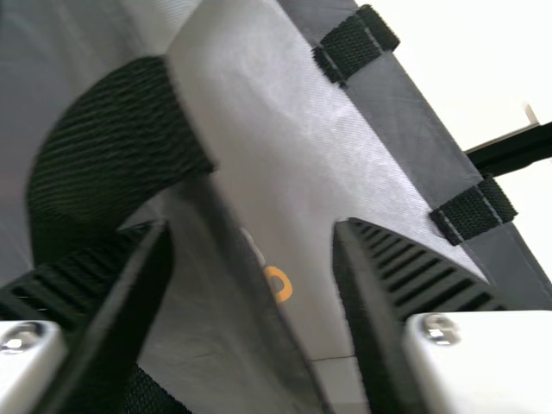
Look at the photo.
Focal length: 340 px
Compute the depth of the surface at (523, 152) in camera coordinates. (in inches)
14.6 inches.
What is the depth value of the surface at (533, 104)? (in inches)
Roughly 13.9 inches from the viewpoint.
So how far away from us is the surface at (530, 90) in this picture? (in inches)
That's 13.9 inches.
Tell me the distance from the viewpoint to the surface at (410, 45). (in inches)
That's 16.4 inches.
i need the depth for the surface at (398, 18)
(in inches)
It's roughly 16.3 inches from the lens.
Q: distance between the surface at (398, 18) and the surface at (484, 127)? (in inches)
About 6.6 inches.
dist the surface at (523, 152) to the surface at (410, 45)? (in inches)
My estimate is 7.1 inches.
